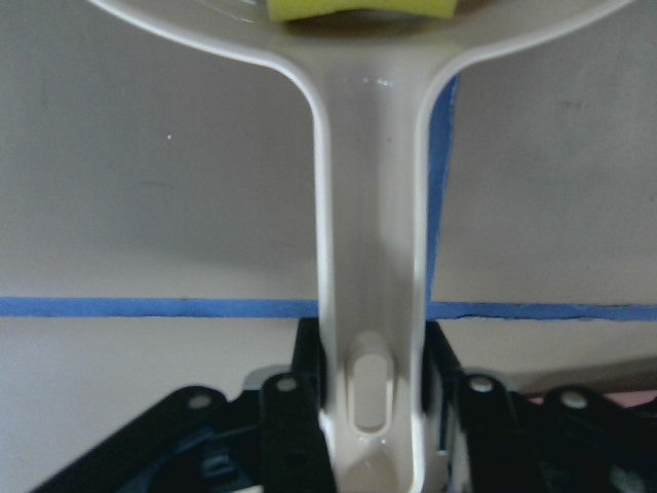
Q: which is nearer, pixel [202, 307] or pixel [344, 296]
A: pixel [344, 296]
Q: I need the actual distance from pixel [3, 368] to pixel [527, 229], not the on-screen one. I need it in centimetres.
A: 23.5
Q: Okay, pixel [31, 254] versus pixel [341, 293]: which one's closer to the camera?
A: pixel [341, 293]
Q: What's the distance to pixel [527, 229] from the camera position in centimetres?
A: 20.2
Q: I want to know how far pixel [3, 368] is from the camera. I need it in centimetres.
A: 20.8
Q: I'd like the distance from the camera to pixel [462, 328]. I need it in centimetres.
A: 21.5
